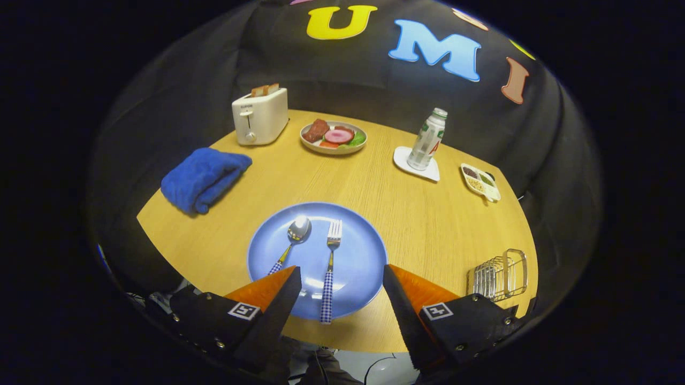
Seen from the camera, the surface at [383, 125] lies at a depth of 64.8 cm.
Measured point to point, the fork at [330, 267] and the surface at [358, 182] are 21.9 cm apart.
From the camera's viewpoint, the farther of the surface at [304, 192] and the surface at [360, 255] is the surface at [304, 192].
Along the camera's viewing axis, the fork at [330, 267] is 22.3 cm out.
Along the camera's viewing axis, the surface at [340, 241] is 25.9 cm out.
